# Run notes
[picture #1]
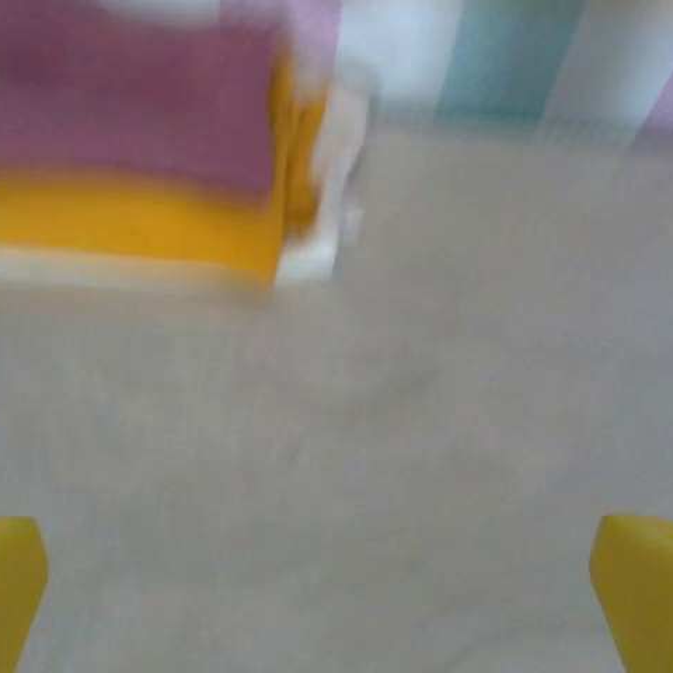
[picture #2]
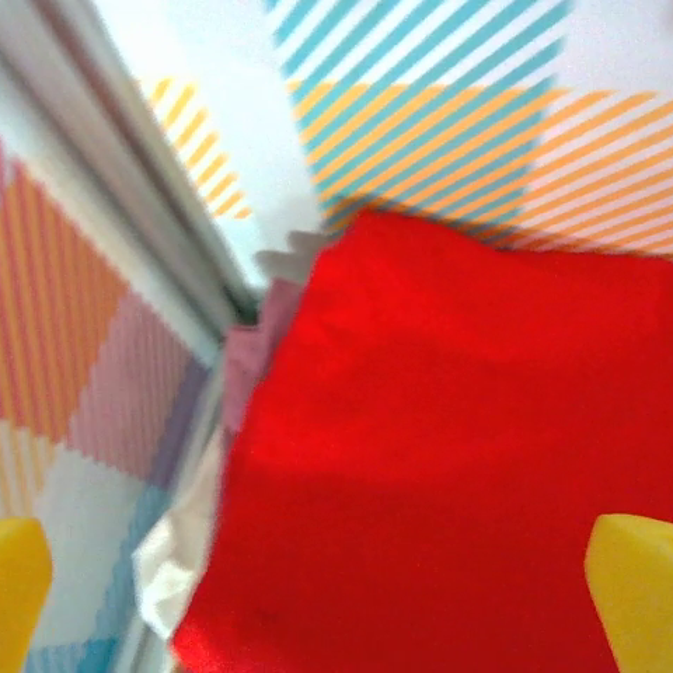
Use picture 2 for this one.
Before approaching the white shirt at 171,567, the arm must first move 3 in left and 5 in down.
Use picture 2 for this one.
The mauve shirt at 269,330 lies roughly 7 in from the fingertips.
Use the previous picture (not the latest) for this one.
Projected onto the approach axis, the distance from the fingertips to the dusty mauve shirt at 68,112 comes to 10 in.
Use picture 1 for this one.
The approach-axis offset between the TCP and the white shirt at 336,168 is 11 in.
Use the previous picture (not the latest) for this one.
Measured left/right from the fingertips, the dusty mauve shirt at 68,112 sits 5 in left.
